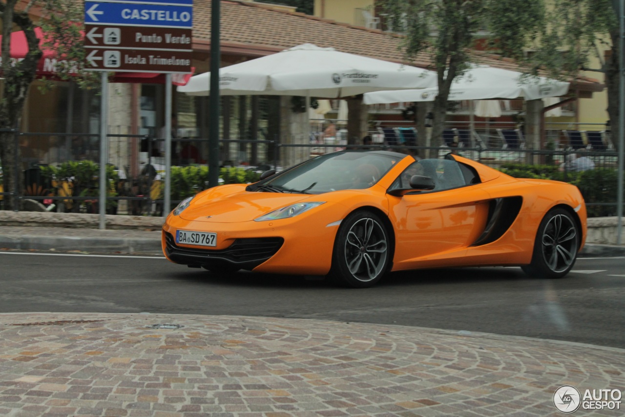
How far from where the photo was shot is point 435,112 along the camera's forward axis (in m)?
15.0

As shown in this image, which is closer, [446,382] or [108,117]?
[446,382]

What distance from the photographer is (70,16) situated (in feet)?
41.9

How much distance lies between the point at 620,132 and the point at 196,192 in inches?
244

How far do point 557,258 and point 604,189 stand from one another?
561cm

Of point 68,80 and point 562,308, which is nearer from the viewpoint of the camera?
point 562,308

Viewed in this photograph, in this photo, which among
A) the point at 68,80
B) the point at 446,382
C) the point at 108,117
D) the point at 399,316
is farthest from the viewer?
the point at 108,117

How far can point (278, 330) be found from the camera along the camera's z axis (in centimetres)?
487

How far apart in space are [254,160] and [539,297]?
7.28 metres

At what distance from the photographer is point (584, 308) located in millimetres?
6961

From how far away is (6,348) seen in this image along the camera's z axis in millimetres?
4094

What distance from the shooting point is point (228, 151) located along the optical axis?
13.4 m

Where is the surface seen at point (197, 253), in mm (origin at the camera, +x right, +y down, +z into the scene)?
(-996, 395, 7344)

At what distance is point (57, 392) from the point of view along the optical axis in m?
3.42

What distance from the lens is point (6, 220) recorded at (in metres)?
11.3

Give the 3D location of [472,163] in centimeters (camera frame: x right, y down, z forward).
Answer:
(164, -46, 864)

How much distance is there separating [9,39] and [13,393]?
955cm

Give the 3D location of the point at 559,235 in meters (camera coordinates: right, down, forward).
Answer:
(2.59, 0.28, 8.85)

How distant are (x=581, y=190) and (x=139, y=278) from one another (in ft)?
28.1

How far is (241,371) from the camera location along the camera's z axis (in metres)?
3.81

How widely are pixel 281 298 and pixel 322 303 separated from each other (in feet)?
1.24

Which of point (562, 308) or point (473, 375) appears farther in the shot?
point (562, 308)

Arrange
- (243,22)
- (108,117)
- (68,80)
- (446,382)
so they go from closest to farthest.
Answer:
(446,382) < (68,80) < (108,117) < (243,22)
